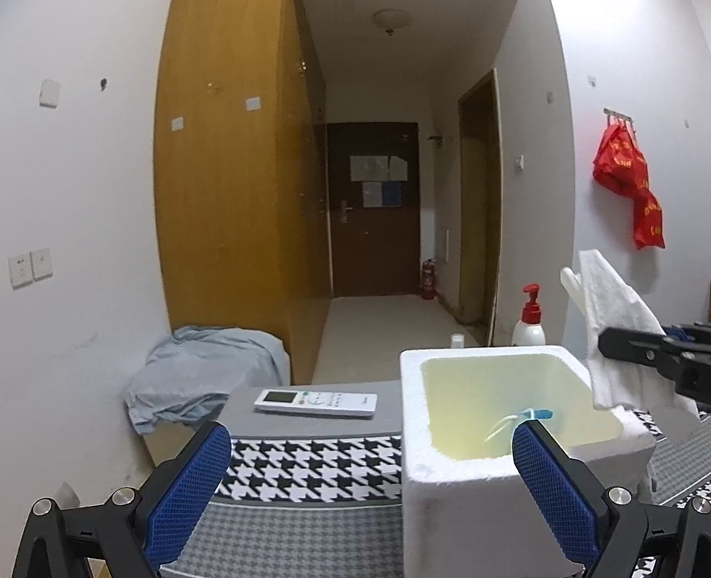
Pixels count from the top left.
Tell me if the box at pixel (457, 498) is nearer to the camera than 10 cm. no
Camera-to-cloth at pixel (614, 305) range? Report lengths in cm. Roughly is fine. Just the number. 17
Please report how much more distance separates the camera from the point at (543, 125) than from the checked tablecloth at pixel (302, 465). Report lengths in cm. Roughly is fine. Just the number. 101
Camera-to-remote at pixel (316, 402) range? Report lengths in cm. Roughly is fine. Just the number. 50
Now find how far the remote at pixel (316, 402) is from the box at pixel (457, 498). Report lengths in cm. Roughly is fine. Just the number. 37
